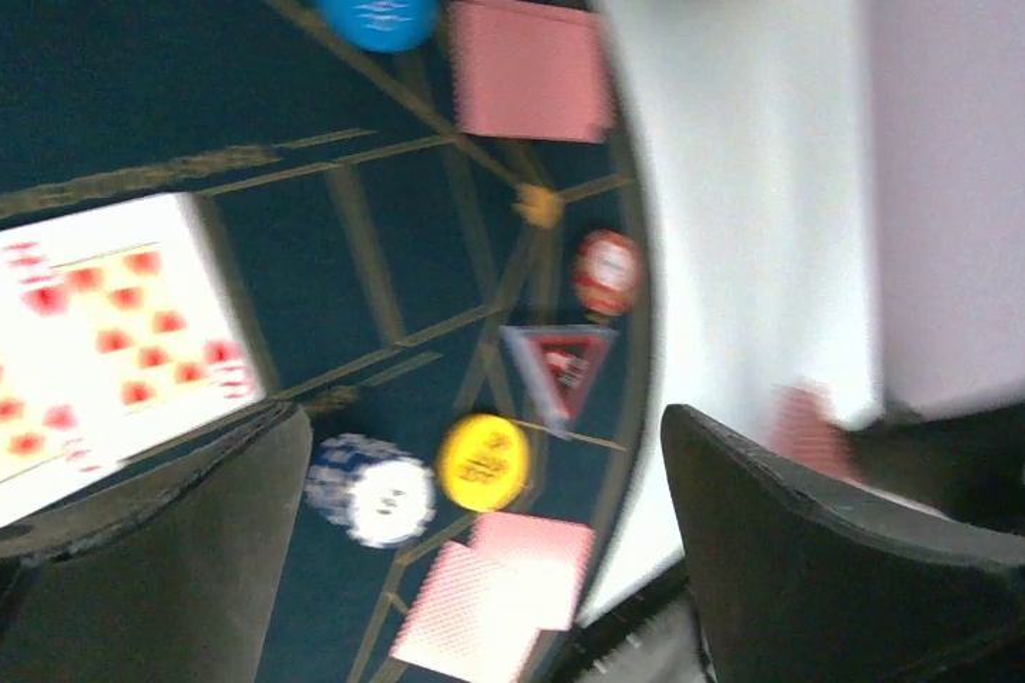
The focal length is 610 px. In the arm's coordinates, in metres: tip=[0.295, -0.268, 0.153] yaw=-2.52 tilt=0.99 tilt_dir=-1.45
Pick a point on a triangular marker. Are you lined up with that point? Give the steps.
Triangular marker: at (558, 355)
Where the gripper would land if lowered straight down: (287, 369)
Offset right in the picture ≈ 0.151 m
Offset up in the picture ≈ -0.001 m
Picture right, in the arm's axes = (cos(yaw), sin(yaw)) = (cos(-2.52), sin(-2.52)) = (-0.813, -0.582)
Picture up, in the arm's axes = (-sin(yaw), cos(yaw)) = (0.582, -0.813)
Move = offset right × picture right + offset up × picture up = 0.151 × (-0.813, -0.582) + (-0.001) × (0.582, -0.813) = (-0.123, -0.087) m
New position = tip + move = (0.295, -0.268) + (-0.123, -0.087) = (0.172, -0.355) m
Distance to move = √((-0.123)² + (-0.087)²) = 0.151 m
Lined up (within 0.02 m)? 0.151 ≥ 0.02, so no
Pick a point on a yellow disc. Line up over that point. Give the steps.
Yellow disc: at (483, 456)
Where the gripper would land if lowered straight down: (287, 369)
Offset right in the picture ≈ 0.100 m
Offset up in the picture ≈ -0.052 m
Picture right, in the arm's axes = (cos(yaw), sin(yaw)) = (cos(-2.52), sin(-2.52)) = (-0.813, -0.582)
Picture up, in the arm's axes = (-sin(yaw), cos(yaw)) = (0.582, -0.813)
Move = offset right × picture right + offset up × picture up = 0.100 × (-0.813, -0.582) + (-0.052) × (0.582, -0.813) = (-0.112, -0.016) m
New position = tip + move = (0.295, -0.268) + (-0.112, -0.016) = (0.183, -0.284) m
Distance to move = √((-0.112)² + (-0.016)²) = 0.113 m
Lined up to begin with (within 0.02 m)? 0.113 ≥ 0.02, so no
